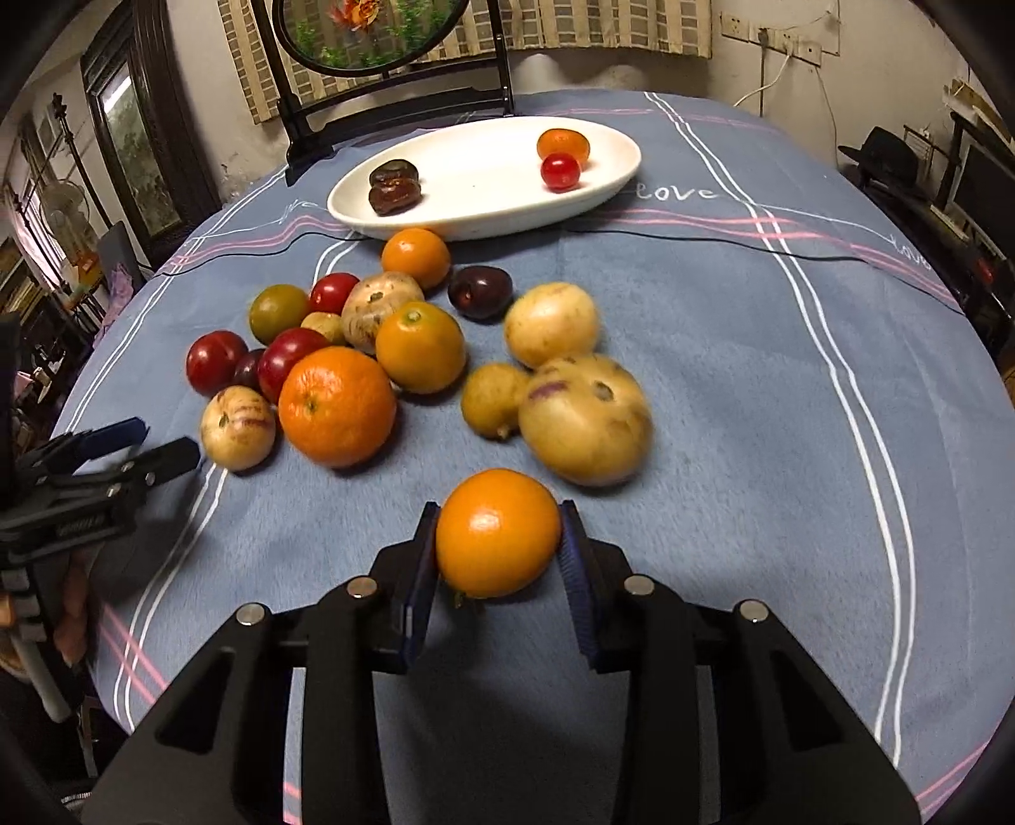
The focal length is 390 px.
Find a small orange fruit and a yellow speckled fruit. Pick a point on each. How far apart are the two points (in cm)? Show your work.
Small orange fruit: pixel (498, 532), depth ≈ 9.6 cm
Yellow speckled fruit: pixel (585, 427), depth ≈ 11.1 cm
Offset in the image plane ≈ 3.6 cm
Depth offset = 11.1 - 9.6 = 1.5 cm
Straight-line distance = sqrt(offset in the image plane^2 + depth offset^2) = sqrt(3.6^2 + 1.5^2) = 3.9 cm
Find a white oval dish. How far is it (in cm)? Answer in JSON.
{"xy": [483, 184], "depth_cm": 28.5}
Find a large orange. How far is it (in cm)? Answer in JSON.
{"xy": [338, 407], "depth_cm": 12.7}
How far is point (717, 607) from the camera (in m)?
0.099
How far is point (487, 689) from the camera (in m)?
0.096
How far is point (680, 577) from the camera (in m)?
0.108
